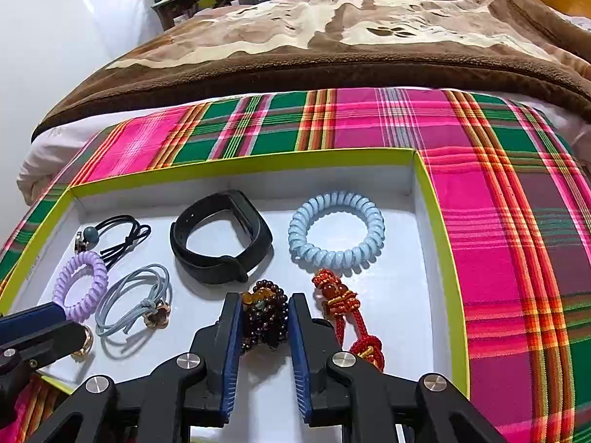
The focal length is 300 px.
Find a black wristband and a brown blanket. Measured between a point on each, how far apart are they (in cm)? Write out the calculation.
Black wristband: at (206, 269), depth ≈ 15.1 cm
Brown blanket: at (482, 34), depth ≈ 55.3 cm
Offset across the image ≈ 89.0 cm
Depth offset = 55.3 - 15.1 = 40.2 cm
Straight-line distance = √(offset across the image² + depth offset²) = √(89.0² + 40.2²) = 97.7 cm
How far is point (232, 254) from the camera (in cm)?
17.3
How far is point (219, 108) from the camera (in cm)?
31.1
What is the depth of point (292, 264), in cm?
15.8
